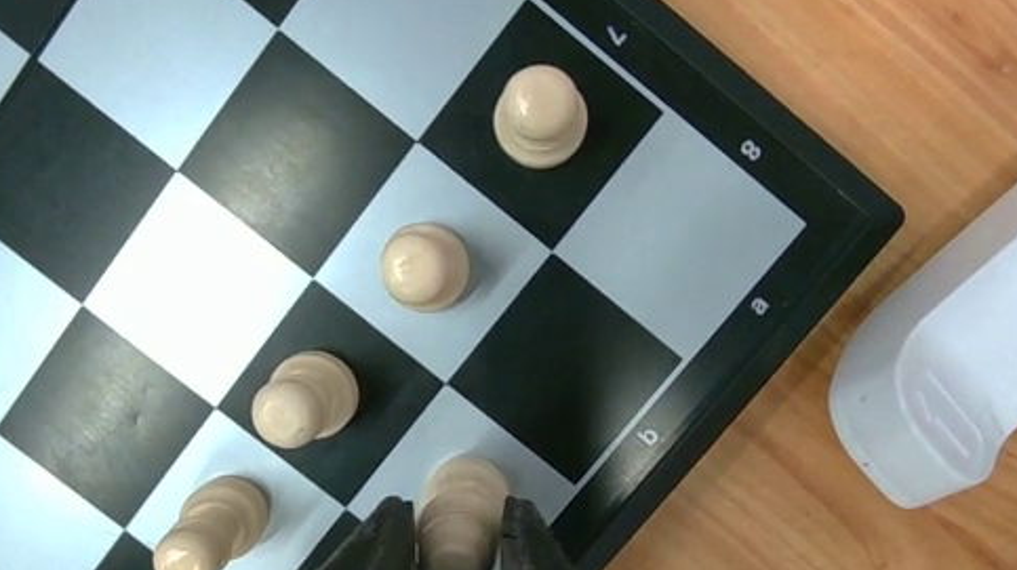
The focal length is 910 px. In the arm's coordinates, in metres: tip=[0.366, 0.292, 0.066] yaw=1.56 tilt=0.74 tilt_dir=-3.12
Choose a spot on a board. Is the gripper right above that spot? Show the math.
Board: at (34, 146)
Where the gripper would land: (459, 521)
Gap right in the picture ≈ -0.081 m
Gap up in the picture ≈ 0.064 m
Picture right, in the arm's axes = (cos(yaw), sin(yaw)) = (cos(1.56), sin(1.56)) = (0.011, 1.000)
Picture up, in the arm's axes = (-sin(yaw), cos(yaw)) = (-1.000, 0.011)
Move = gap right × picture right + gap up × picture up = -0.081 × (0.011, 1.000) + 0.064 × (-1.000, 0.011) = (-0.065, -0.080) m
New position = tip + move = (0.366, 0.292) + (-0.065, -0.080) = (0.301, 0.212) m
Distance to move = √((-0.065)² + (-0.080)²) = 0.103 m
Lined up (within 0.02 m)? 0.103 ≥ 0.02, so no
